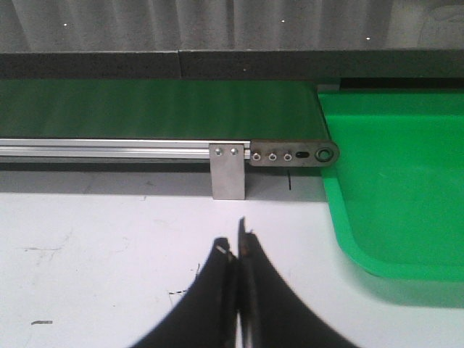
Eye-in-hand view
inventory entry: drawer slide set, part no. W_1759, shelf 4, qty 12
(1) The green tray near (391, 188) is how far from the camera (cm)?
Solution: 37.5 centimetres
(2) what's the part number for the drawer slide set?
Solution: W_1759
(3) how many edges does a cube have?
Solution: 12 edges
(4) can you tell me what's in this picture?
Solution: a dark pointed gripper over a scuffed white surface, with a bright green bin on the right and a dark green panel with a metal rail towards the back.
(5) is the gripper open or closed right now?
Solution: it looks closed, with the dark tips meeting at the bottom of the picture.
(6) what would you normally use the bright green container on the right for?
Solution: it's normally used for holding or sorting items.
